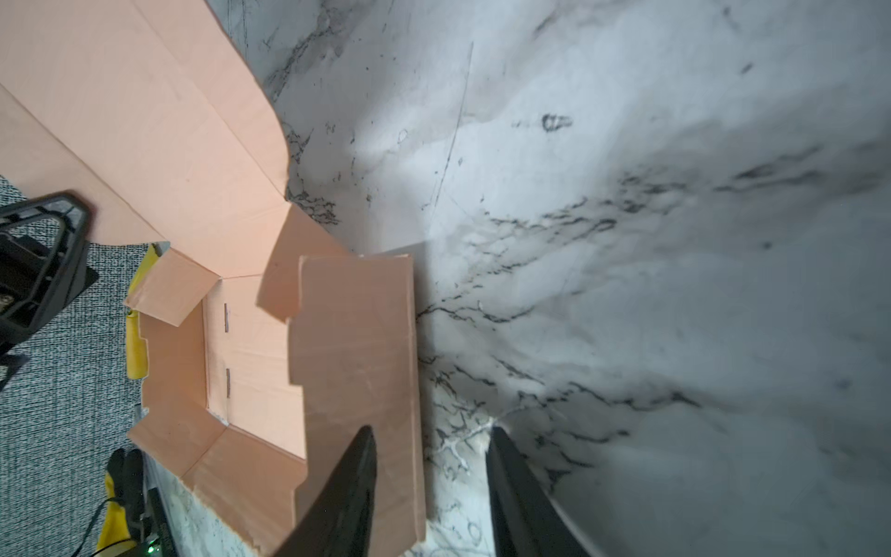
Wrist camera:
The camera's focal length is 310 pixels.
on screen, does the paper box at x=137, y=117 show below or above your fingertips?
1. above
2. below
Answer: 1.
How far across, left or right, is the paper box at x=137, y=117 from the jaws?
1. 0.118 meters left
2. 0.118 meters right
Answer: 1.
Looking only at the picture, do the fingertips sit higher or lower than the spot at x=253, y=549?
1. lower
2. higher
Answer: 2.
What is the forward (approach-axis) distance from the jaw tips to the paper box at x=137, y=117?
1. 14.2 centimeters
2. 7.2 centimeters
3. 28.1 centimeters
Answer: 2.
